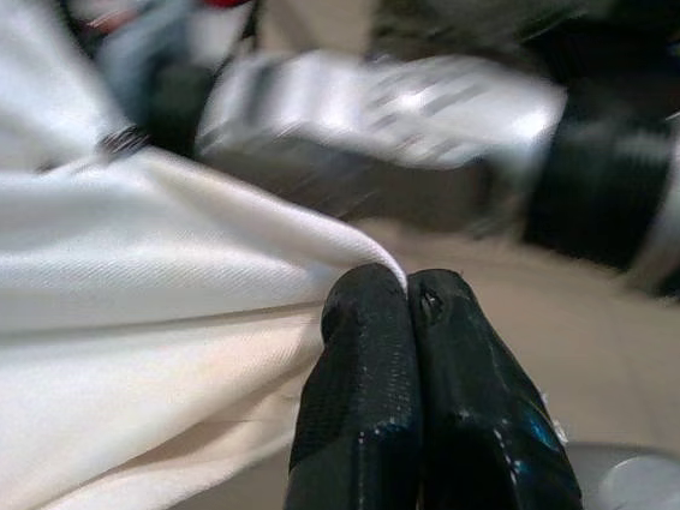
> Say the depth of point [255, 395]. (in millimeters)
It's roughly 113 mm from the lens.
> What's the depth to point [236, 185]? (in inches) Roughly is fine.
It's 4 in away.
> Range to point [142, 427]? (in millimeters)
Somewhere near 98 mm.
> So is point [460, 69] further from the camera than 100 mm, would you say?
Yep.
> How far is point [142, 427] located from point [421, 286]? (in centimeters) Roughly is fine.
Approximately 6 cm.
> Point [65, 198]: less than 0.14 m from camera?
Yep.
